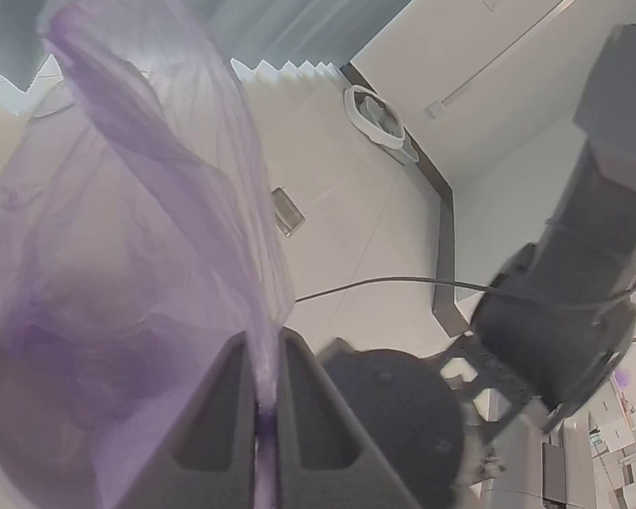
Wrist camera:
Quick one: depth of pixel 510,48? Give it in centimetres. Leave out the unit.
166.7
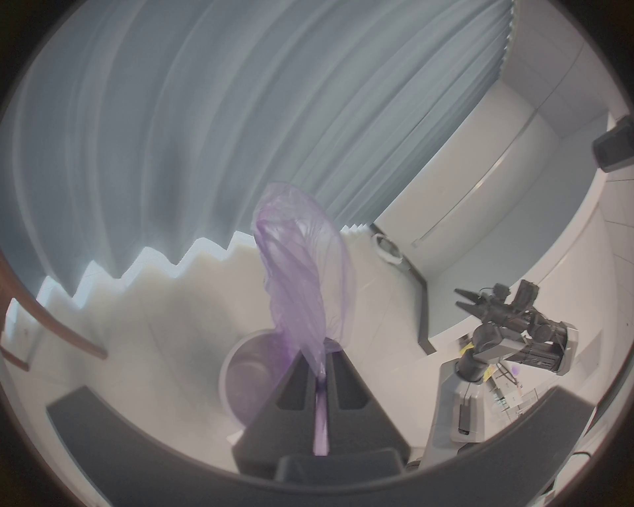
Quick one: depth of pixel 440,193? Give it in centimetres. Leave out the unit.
167.4
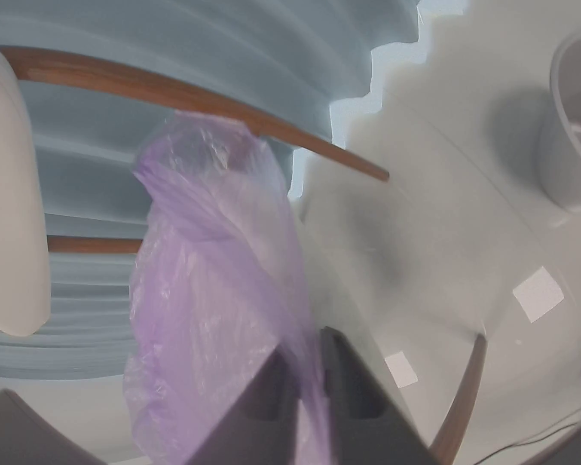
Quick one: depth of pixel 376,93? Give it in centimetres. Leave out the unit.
52.7
